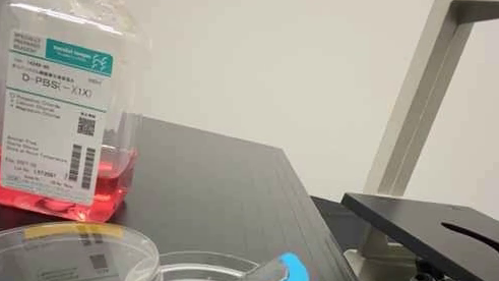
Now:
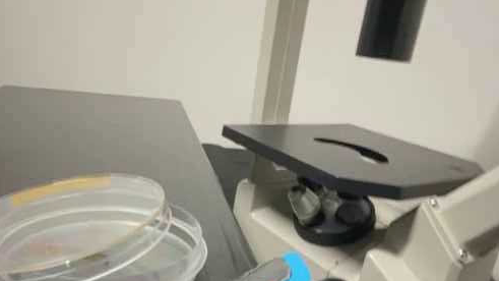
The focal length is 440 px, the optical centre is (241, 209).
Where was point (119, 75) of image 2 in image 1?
[218, 112]
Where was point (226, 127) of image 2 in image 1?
[347, 196]
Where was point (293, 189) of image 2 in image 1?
[417, 278]
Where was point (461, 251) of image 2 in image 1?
out of view
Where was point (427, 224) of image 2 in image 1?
out of view
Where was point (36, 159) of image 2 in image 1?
[170, 203]
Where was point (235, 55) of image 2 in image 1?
[334, 108]
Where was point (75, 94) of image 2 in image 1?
[189, 131]
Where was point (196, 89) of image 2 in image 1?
[289, 135]
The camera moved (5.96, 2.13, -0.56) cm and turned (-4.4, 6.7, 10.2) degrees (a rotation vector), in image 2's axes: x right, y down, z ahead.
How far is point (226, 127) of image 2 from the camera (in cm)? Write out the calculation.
Match in image 1: (347, 196)
Lens distortion: small
Corrected for the turn = (347, 196) rotated by (4.4, -6.7, -10.2) degrees = (288, 149)
Disparity in x = 288 − 226 = 62 px
Pixels from centre = 288 − 241 = 47 px
Depth = (focal length × move right − pixels from centre × move ahead) / disparity = (440 × 5.96 − 47 × (-0.56)) / 62 = (2622.4 − (-26.32)) / 62 = 2648.72 / 62 = 42.7 cm
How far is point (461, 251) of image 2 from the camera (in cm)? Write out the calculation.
Match in image 1: out of view, so can't triangulate
Depth by eye ≈ 31.2 cm
